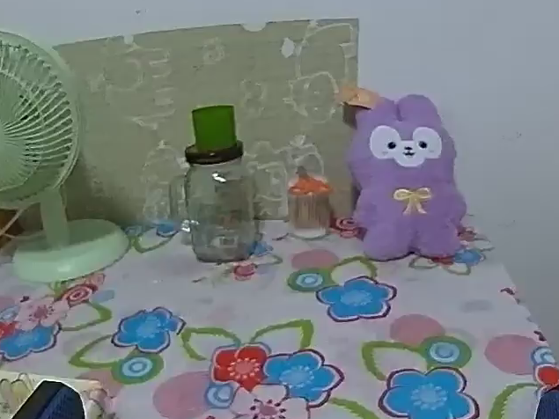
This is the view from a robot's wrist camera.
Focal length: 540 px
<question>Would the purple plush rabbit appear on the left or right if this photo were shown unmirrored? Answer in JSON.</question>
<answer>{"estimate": "right"}</answer>
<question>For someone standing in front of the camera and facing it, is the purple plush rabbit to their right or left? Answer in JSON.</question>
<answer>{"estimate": "left"}</answer>
